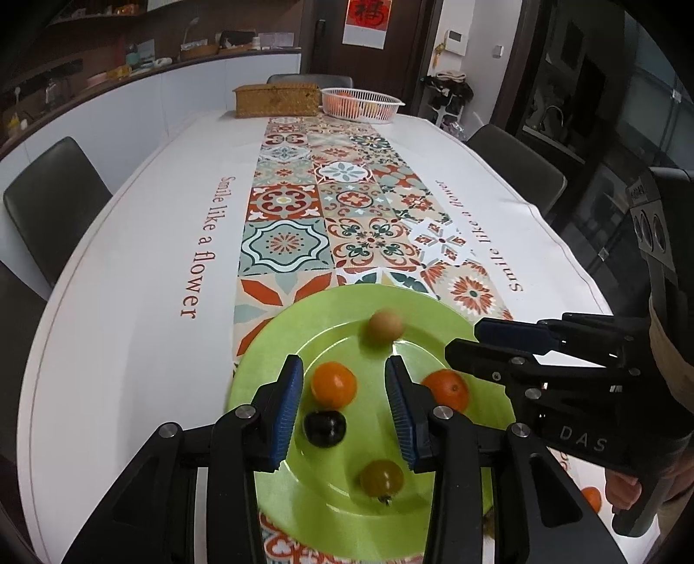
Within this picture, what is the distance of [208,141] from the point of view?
0.49 m

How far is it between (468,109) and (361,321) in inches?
82.86

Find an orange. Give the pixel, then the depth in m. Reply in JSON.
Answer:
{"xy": [332, 385], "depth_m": 0.160}

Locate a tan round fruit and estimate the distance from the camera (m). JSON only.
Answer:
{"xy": [384, 326], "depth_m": 0.206}

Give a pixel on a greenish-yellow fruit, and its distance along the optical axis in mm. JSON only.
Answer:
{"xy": [382, 478], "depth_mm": 131}

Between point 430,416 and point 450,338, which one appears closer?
point 430,416

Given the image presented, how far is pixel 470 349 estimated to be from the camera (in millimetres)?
134

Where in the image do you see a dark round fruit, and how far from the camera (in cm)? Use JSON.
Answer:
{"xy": [324, 428], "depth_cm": 15.1}

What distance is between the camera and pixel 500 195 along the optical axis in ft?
1.57

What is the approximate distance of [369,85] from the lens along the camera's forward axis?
165.3 centimetres

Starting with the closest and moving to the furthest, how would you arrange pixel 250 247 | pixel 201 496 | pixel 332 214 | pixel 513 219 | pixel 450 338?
pixel 201 496, pixel 450 338, pixel 250 247, pixel 332 214, pixel 513 219

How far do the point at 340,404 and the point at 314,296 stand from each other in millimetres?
93

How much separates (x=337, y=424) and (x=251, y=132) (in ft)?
2.10

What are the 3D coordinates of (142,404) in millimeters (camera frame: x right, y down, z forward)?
(-163, 89, 157)

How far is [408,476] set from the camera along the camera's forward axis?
151 millimetres

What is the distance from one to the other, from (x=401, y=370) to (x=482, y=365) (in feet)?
0.17

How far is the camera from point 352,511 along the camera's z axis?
129mm

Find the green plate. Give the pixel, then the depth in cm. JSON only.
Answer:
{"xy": [269, 342], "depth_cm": 19.0}

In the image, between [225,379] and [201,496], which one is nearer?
[201,496]

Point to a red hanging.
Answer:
[365, 17]

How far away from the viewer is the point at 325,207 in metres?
0.34

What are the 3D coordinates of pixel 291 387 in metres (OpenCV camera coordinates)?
(-0.020, 0.036, 0.097)

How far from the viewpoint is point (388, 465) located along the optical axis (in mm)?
139
